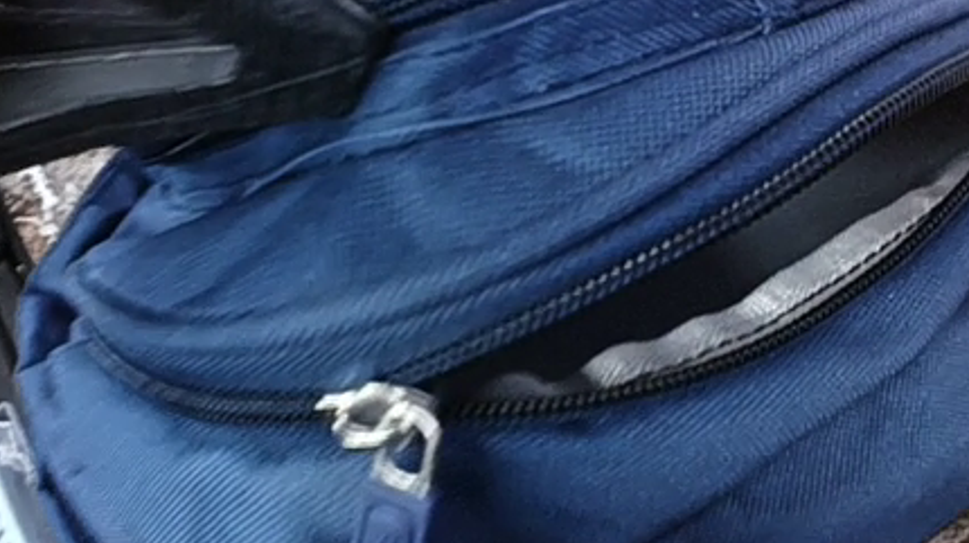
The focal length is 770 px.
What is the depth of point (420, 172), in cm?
8.7
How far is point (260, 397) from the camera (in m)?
0.091
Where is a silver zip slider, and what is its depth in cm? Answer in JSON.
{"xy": [386, 417], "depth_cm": 8.3}
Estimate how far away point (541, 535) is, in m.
0.090
